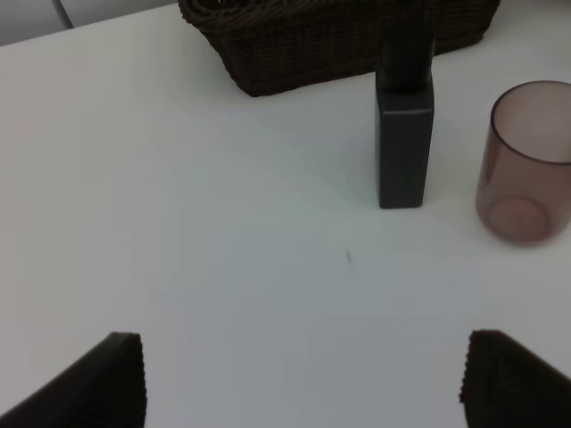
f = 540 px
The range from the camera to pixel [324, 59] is 49.4 centimetres.
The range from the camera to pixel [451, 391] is 34.2 centimetres.
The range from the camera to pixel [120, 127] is 51.0 centimetres.
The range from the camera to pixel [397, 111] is 34.2 centimetres.
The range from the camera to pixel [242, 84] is 49.9 centimetres.
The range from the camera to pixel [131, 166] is 48.1 centimetres.
